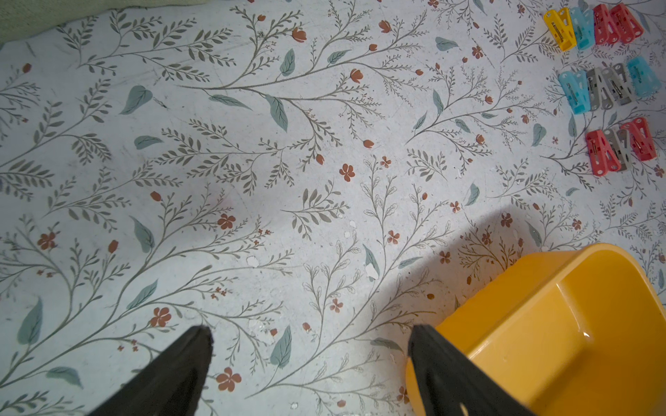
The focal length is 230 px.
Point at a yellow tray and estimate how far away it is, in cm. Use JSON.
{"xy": [560, 330], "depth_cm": 27.2}
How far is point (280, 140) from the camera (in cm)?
23.9
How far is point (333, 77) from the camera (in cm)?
25.8
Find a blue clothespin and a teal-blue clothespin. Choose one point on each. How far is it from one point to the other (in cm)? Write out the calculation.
Blue clothespin: at (574, 83), depth ≈ 32.1 cm
Teal-blue clothespin: at (581, 19), depth ≈ 34.0 cm
Gap in the image plane ≈ 10.0 cm
Depth gap = 34.0 − 32.1 = 1.9 cm
Distance = √(gap in the image plane² + depth gap²) = √(10.0² + 1.9²) = 10.2 cm
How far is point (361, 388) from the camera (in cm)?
22.1
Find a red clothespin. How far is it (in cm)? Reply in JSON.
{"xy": [595, 140], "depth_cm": 31.7}
